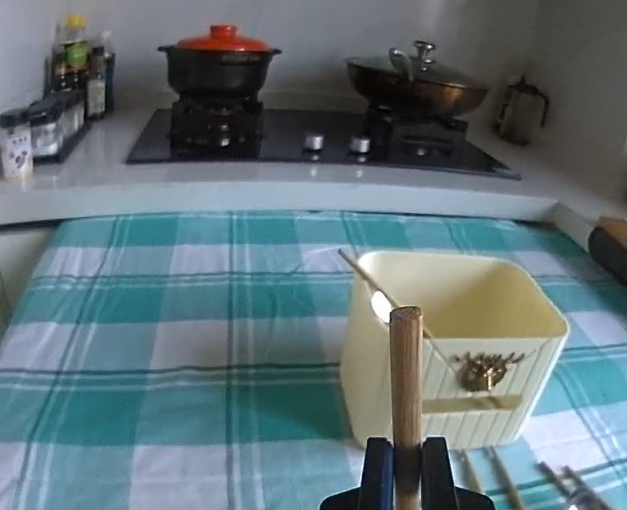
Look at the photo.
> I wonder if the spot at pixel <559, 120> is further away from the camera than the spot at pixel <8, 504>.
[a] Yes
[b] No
a
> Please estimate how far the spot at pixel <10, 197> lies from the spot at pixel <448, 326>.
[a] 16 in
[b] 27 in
b
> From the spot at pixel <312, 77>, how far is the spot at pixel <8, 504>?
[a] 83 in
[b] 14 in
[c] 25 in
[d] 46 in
d
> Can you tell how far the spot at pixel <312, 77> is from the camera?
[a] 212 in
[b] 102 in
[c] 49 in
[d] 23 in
c
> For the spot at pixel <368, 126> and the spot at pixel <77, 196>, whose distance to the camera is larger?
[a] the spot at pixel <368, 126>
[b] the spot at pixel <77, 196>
a
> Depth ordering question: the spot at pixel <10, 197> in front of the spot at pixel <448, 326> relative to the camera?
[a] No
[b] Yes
a
